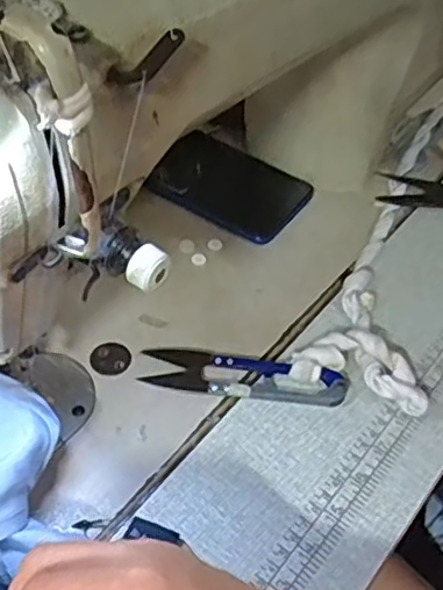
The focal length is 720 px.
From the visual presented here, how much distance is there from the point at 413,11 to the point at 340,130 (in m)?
0.088

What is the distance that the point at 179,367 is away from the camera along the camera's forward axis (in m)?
0.425

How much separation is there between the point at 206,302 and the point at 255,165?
143mm

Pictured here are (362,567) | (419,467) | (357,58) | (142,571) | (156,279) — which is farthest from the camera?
(357,58)

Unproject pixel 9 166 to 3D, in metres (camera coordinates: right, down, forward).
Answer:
(-0.073, -0.044, 0.245)

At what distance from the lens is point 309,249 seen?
0.510 metres

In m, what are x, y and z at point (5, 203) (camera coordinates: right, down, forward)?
(-0.076, -0.032, 0.250)

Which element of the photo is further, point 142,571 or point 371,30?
point 371,30

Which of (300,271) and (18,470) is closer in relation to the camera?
(18,470)

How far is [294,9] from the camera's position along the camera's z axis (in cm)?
34.3

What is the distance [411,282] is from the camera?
495 millimetres

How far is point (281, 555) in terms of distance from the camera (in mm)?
360

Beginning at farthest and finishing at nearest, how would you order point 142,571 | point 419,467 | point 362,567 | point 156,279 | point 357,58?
1. point 357,58
2. point 419,467
3. point 362,567
4. point 156,279
5. point 142,571

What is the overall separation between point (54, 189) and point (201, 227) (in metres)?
0.248

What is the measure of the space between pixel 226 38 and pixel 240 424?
8.16 inches

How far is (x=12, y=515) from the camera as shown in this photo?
12.93 inches

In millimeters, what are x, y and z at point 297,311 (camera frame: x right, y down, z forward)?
(49, 11, 475)

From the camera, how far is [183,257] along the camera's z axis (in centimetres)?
49.3

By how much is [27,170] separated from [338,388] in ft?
0.787

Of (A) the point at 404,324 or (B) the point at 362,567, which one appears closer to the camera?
(B) the point at 362,567

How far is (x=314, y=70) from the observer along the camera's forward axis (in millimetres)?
476

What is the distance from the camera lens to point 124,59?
26.9cm

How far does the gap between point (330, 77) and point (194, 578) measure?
33.3cm
